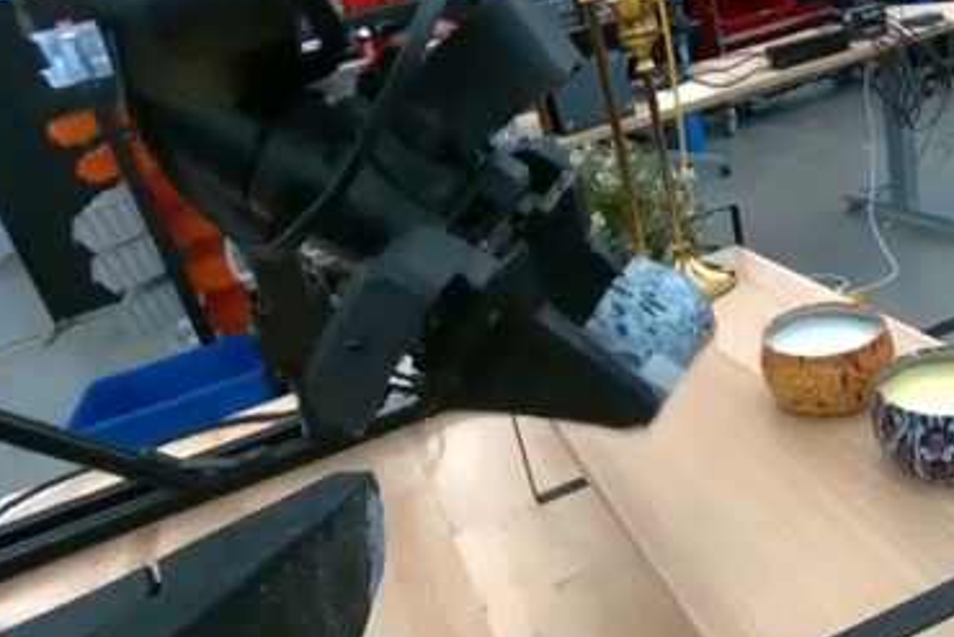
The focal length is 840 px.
What is the projected distance from the fingertips to the candle @ column 937, row 388 along the approach direction (inches)? Number only. -> 8.3
Looking down from my wrist, is the candle @ column 937, row 388 off to my left? Yes or no? -> no
